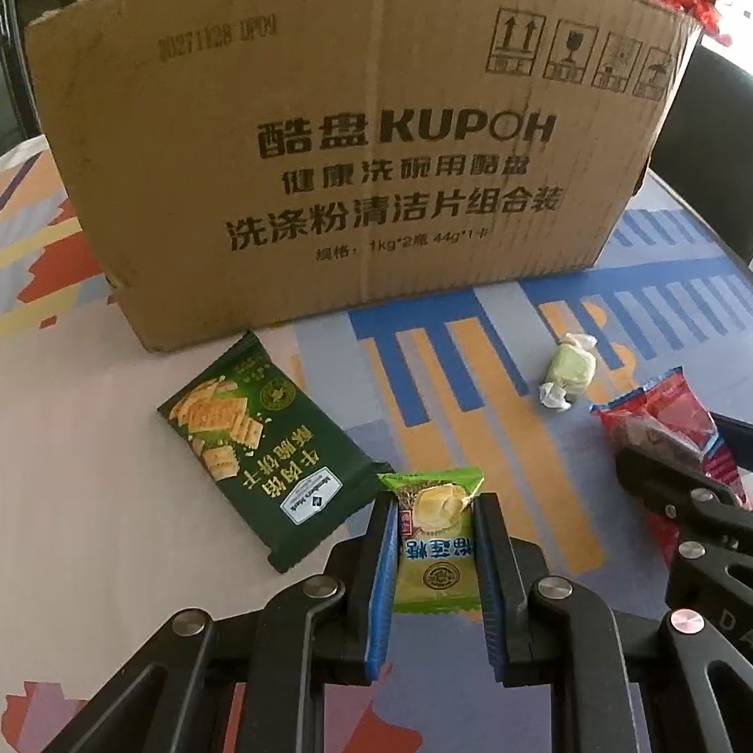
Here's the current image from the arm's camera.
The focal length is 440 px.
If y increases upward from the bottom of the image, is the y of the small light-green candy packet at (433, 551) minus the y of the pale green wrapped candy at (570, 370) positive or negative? Negative
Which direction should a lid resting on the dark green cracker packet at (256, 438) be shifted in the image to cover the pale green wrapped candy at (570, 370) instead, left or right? Right
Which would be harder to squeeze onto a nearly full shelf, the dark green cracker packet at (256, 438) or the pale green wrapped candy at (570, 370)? The dark green cracker packet
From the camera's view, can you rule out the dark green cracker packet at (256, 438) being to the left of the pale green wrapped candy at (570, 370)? No
